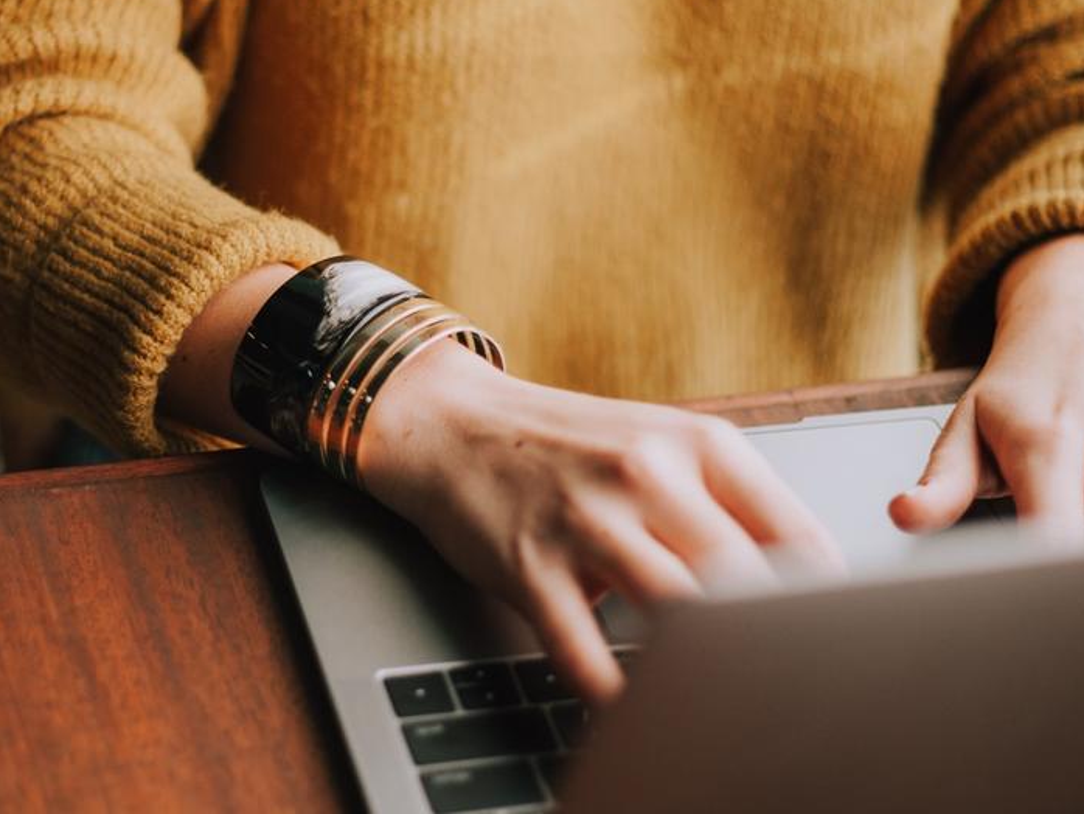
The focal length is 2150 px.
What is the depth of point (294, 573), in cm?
58.6
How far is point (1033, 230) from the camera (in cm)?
74.1
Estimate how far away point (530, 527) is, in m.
0.58
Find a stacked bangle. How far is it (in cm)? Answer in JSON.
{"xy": [336, 356], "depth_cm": 62.4}
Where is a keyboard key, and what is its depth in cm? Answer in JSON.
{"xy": [479, 737], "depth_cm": 55.0}
